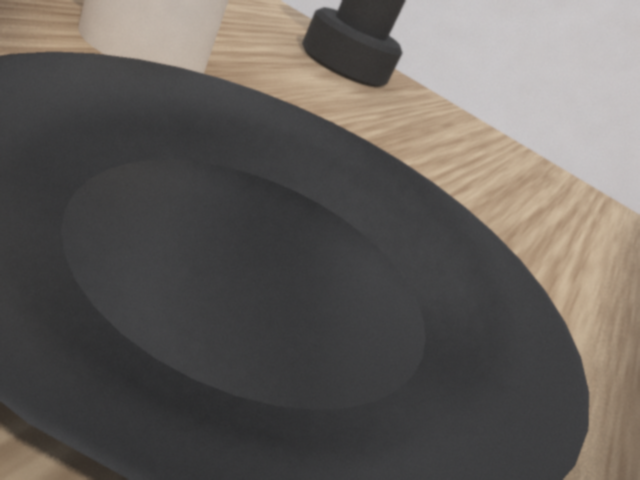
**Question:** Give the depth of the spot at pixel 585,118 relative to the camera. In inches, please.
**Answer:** ~97.0 inches

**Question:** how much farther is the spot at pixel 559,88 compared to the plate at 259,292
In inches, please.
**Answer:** ~88.0 inches

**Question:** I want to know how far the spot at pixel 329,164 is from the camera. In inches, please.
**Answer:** ~11.2 inches

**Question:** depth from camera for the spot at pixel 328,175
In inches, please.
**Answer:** ~11.0 inches

